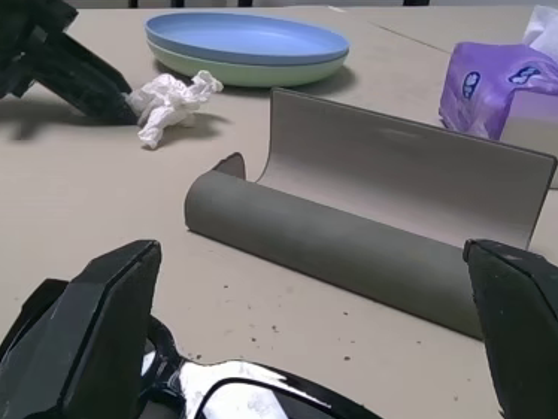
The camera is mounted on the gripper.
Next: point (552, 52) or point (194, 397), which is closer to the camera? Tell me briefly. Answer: Point (194, 397).
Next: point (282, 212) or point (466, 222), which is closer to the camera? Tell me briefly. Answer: Point (282, 212).
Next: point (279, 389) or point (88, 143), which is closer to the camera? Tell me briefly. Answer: Point (279, 389).
